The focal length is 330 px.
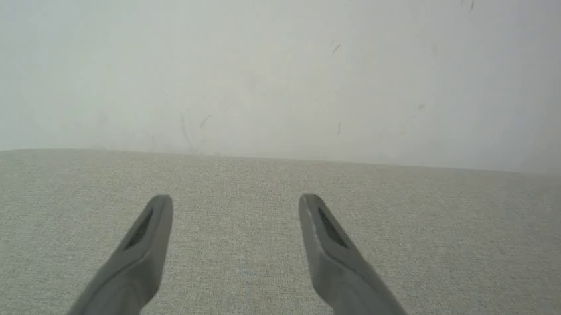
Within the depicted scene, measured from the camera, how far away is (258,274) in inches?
9.45

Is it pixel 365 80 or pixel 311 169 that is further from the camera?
pixel 365 80

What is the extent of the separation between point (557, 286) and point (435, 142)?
37.5 centimetres

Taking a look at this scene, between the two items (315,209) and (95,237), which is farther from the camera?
(95,237)

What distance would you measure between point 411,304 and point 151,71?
47.8 centimetres

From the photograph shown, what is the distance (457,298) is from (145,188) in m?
0.291

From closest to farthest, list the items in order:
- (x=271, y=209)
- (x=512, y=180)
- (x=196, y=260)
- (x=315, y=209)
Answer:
(x=315, y=209)
(x=196, y=260)
(x=271, y=209)
(x=512, y=180)

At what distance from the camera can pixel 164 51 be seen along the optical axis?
50.0cm

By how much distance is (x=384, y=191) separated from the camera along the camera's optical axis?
356 mm

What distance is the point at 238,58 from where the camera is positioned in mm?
511

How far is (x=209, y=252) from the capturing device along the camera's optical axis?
254 mm

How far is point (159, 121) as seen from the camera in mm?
562

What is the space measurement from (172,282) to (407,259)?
18.1 cm

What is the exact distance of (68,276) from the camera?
219 mm

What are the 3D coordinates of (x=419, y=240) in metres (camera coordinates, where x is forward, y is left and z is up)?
(0.289, -0.117, -0.071)

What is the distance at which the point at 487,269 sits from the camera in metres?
0.262

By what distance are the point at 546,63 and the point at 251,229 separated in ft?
1.788

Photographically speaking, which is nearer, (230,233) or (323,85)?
(230,233)

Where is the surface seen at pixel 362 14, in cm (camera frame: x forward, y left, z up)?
(48.4, -11.7, 20.8)

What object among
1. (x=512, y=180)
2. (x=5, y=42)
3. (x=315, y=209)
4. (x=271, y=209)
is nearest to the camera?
(x=315, y=209)

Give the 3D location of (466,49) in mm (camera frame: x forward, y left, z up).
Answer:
(517, -280, 164)

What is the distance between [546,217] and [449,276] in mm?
151

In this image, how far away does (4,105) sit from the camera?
528 millimetres
